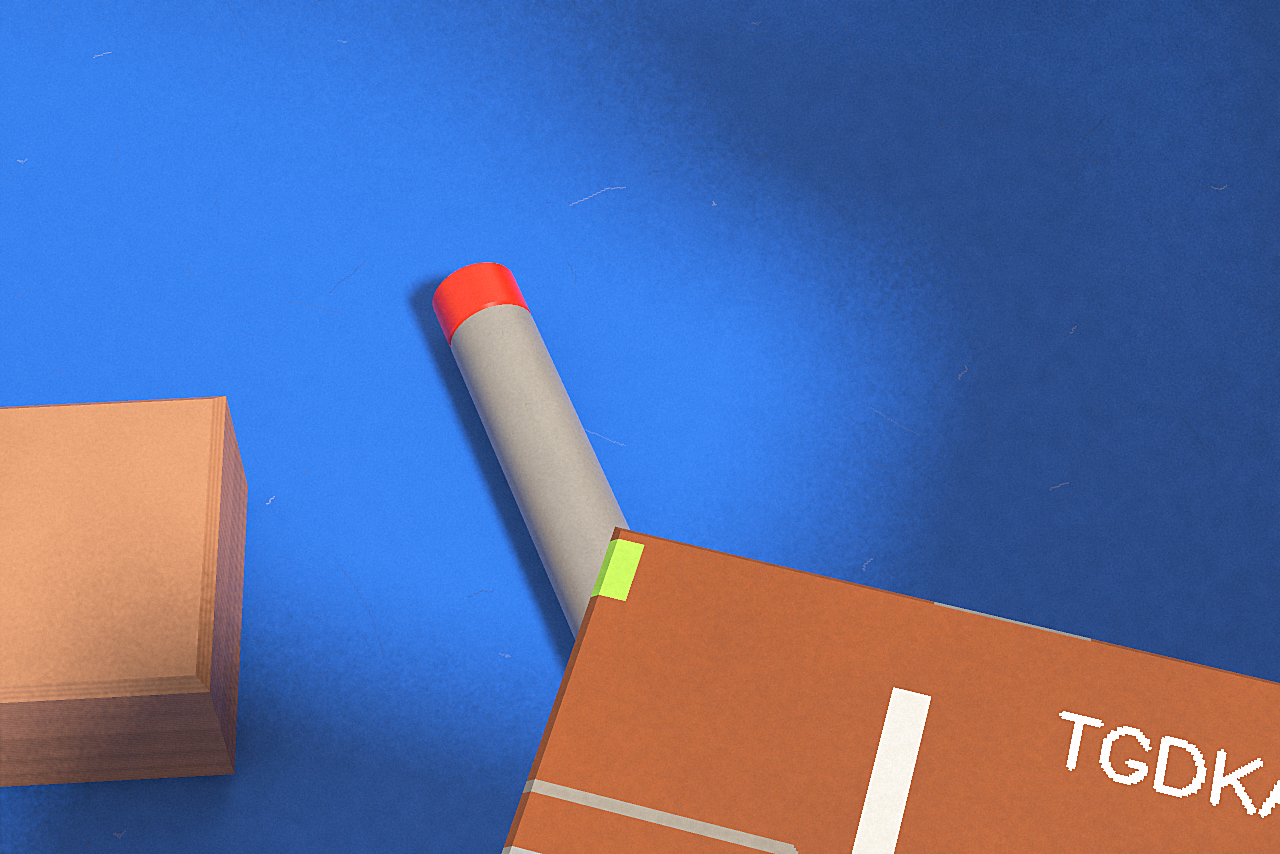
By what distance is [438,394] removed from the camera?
0.435 metres

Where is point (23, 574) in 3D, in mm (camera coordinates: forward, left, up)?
(375, 99, -24)

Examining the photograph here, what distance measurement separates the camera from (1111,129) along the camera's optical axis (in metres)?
0.475

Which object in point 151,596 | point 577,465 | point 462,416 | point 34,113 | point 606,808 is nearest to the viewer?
point 606,808

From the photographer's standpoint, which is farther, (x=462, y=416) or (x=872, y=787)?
(x=462, y=416)

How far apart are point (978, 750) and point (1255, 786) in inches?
0.93

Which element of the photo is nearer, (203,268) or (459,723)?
(459,723)

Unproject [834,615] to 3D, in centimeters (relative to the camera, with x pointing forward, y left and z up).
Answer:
(21.0, -1.8, -1.7)

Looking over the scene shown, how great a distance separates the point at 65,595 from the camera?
14.66 inches

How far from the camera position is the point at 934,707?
20.5 cm

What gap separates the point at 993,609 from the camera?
407 millimetres

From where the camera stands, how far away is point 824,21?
49.3 centimetres

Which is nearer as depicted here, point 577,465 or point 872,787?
point 872,787

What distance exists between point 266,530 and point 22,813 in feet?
0.216

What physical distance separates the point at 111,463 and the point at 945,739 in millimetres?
218

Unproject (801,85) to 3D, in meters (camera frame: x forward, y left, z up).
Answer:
(0.482, -0.033, 0.071)

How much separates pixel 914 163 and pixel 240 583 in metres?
0.162

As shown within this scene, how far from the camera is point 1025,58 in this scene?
1.597ft

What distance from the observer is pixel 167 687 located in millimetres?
364

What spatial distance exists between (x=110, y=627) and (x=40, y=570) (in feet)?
0.054

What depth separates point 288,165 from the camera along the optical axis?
1.540 ft

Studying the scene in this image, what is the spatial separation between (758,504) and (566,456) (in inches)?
1.49

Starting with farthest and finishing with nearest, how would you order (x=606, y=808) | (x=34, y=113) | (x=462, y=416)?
(x=34, y=113) → (x=462, y=416) → (x=606, y=808)
